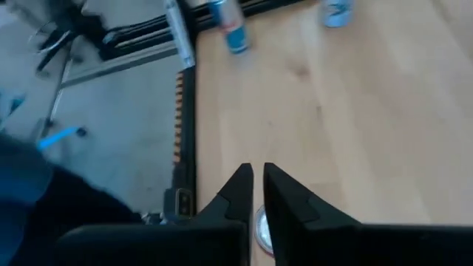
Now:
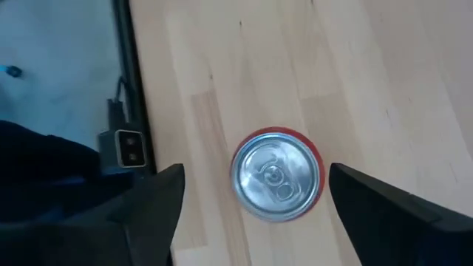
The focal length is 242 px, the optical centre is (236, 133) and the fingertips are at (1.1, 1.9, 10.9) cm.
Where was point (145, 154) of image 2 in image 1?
[191, 208]
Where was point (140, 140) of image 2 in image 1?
[190, 199]
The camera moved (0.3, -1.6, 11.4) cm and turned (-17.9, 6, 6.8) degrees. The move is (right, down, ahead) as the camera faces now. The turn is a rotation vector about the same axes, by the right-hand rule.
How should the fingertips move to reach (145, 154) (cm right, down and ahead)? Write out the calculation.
In image 1: (191, 208)
Lens distortion: small
Corrected for the turn = (191, 208) rotated by (17.9, -6, -6.8) degrees = (172, 137)
Shift in x = 172 - 145 = 27 px
Pixels from centre = 172 - 236 = -64 px
Depth = (focal length × move right - pixels from centre × move ahead) / shift = (242 × 0.3 - (-64) × 11.4) / 27 = (72.6 - (-729.6)) / 27 = 802.2 / 27 = 29.7 cm
Right of the camera = (x - centre x) × depth / focal length = (145 - 236) × 29.7 / 242 = -11.2 cm
Down from the camera = (y - centre y) × depth / focal length = (154 - 133) × 29.7 / 242 = 2.6 cm
Offset = (right, down, depth) - fingertips = (-11.2, 2.6, 29.7) - (1.1, 1.9, 10.9) = (-12.3, 0.7, 18.8) cm
Between the fingers? no
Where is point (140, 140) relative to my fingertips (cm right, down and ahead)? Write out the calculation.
In image 1: (190, 199)
Lens distortion: small
Corrected for the turn = (190, 199) rotated by (17.9, -6, -6.8) degrees = (169, 129)
Shift in x = 169 - 140 = 29 px
Pixels from centre = 169 - 236 = -67 px
Depth = (focal length × move right - pixels from centre × move ahead) / shift = (242 × 0.3 - (-67) × 11.4) / 29 = (72.6 - (-763.8)) / 29 = 836.4 / 29 = 28.8 cm
Right of the camera = (x - centre x) × depth / focal length = (140 - 236) × 28.8 / 242 = -11.4 cm
Down from the camera = (y - centre y) × depth / focal length = (140 - 133) × 28.8 / 242 = 0.8 cm
Offset = (right, down, depth) - fingertips = (-11.4, 0.8, 28.8) - (1.1, 1.9, 10.9) = (-12.5, -1.1, 17.9) cm
Between the fingers? no
